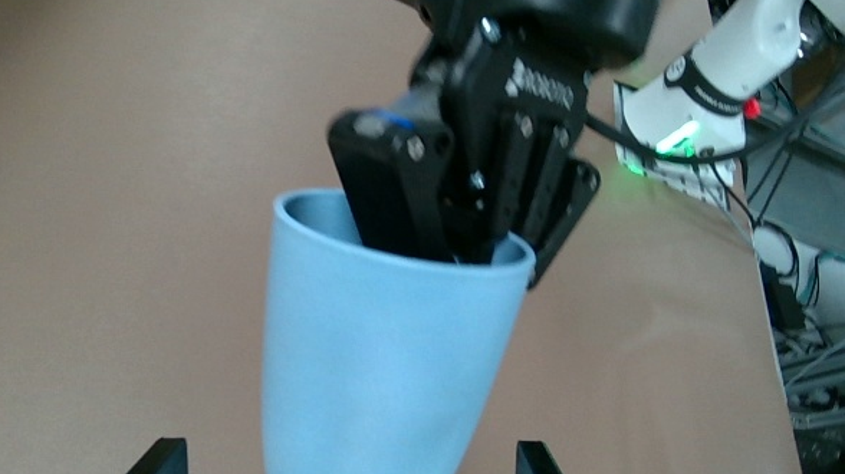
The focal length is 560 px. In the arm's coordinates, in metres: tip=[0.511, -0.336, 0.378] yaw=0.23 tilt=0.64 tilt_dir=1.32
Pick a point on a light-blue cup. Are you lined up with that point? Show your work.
Light-blue cup: pixel (387, 345)
Spot straight below the gripper: (325, 463)
Error right in the image: about 0.009 m
Error up in the image: about 0.032 m
Image right, in the arm's axes = (cos(yaw), sin(yaw)) = (cos(0.23), sin(0.23)) = (0.974, 0.228)
Image up, in the arm's axes = (-sin(yaw), cos(yaw)) = (-0.228, 0.974)
Move = error right * image right + error up * image up = 0.009 * (0.974, 0.228) + 0.032 * (-0.228, 0.974) = (0.001, 0.033) m
Target = tip + move = (0.511, -0.336) + (0.001, 0.033) = (0.512, -0.303) m
Length of the move = sqrt(0.001^2 + 0.033^2) = 0.033 m
Lined up (within 0.02 m)? 0.033 >= 0.02, so no
